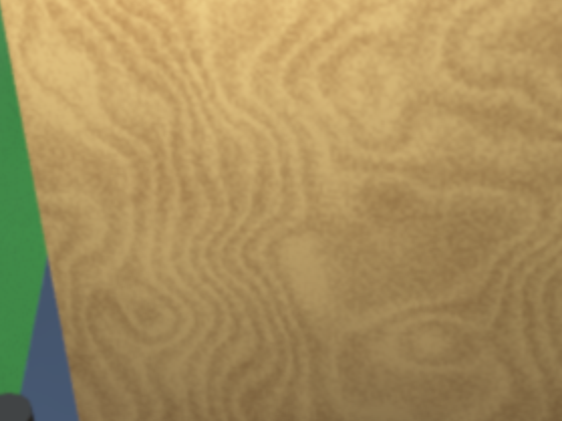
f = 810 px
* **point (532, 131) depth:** 28 cm
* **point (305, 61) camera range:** 29 cm
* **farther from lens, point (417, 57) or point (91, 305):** point (91, 305)
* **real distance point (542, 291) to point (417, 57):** 11 cm
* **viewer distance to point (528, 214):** 30 cm
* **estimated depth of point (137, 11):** 30 cm
